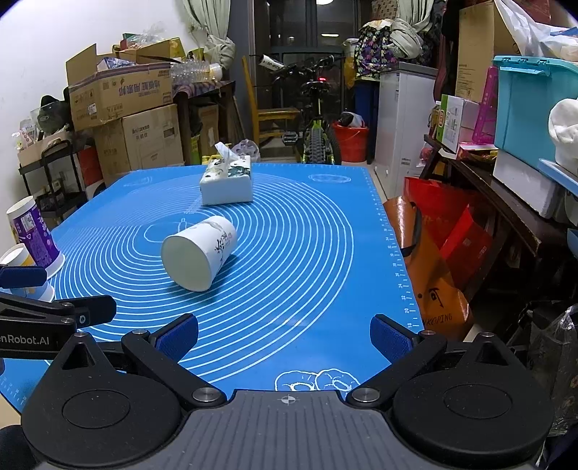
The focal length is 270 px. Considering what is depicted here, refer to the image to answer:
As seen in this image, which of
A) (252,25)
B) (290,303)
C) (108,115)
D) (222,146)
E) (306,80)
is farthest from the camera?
(252,25)

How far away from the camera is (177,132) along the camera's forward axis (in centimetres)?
124.8

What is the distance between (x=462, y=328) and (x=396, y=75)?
4.223 ft

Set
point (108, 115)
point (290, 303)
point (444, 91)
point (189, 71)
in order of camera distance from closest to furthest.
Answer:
1. point (290, 303)
2. point (108, 115)
3. point (444, 91)
4. point (189, 71)

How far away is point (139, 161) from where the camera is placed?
1038 mm

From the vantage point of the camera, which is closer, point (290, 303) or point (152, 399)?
point (152, 399)

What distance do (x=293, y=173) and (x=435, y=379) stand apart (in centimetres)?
57.3

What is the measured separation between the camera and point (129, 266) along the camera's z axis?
0.327 metres

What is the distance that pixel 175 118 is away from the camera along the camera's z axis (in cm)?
119.6

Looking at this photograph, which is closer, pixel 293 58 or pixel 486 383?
pixel 486 383

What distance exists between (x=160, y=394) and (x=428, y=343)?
8.1cm

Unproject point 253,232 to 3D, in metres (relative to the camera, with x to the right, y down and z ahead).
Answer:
(-0.049, -0.032, 0.386)

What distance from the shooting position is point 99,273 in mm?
315

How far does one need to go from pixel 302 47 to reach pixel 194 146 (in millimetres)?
2051

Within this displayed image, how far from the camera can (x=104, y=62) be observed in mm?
733

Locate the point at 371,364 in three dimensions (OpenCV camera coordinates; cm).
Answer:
(7.1, 9.3, 20.9)

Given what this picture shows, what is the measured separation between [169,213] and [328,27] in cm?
312.6

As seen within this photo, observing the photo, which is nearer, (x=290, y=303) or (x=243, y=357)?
(x=243, y=357)

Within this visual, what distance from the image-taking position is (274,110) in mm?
2084

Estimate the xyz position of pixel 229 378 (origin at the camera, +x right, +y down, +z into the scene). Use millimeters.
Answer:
(-47, 101, 202)

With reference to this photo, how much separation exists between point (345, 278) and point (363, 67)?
6.554 ft

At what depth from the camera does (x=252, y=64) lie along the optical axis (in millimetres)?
1947

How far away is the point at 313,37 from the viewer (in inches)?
91.29
